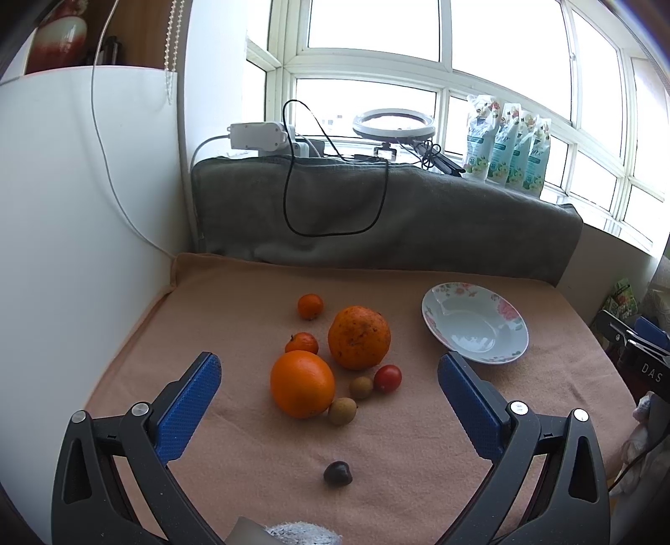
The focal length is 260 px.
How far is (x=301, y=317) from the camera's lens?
14.61 inches

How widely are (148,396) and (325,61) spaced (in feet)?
3.992

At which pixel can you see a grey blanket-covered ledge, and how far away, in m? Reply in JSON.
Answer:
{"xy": [418, 216], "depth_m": 0.395}

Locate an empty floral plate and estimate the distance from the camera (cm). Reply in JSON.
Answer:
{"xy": [475, 323], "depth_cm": 36.2}

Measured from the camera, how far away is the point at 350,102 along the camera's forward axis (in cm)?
97.2

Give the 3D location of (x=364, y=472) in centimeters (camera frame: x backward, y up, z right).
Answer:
(-18.8, -17.9, 3.1)

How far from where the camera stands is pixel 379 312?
0.387 metres

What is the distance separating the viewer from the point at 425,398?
0.259m

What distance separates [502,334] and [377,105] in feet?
3.552

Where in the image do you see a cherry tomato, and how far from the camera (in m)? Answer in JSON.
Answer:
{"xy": [387, 377], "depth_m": 0.264}

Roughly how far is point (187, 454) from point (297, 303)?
0.271m

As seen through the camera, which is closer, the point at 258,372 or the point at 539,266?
the point at 258,372

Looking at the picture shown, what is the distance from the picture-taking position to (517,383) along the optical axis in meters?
0.261

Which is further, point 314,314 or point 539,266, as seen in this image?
point 539,266

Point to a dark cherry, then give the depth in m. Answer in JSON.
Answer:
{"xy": [337, 473], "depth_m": 0.175}

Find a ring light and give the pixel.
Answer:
(392,121)

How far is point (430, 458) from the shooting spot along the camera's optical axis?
0.195m

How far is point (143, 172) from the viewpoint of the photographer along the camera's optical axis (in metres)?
0.289

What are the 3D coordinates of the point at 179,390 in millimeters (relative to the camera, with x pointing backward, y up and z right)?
(-74, -40, -54)

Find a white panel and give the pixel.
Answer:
(84, 209)

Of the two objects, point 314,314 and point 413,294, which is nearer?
point 314,314

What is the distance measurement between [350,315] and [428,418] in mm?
146

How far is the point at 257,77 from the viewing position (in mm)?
753
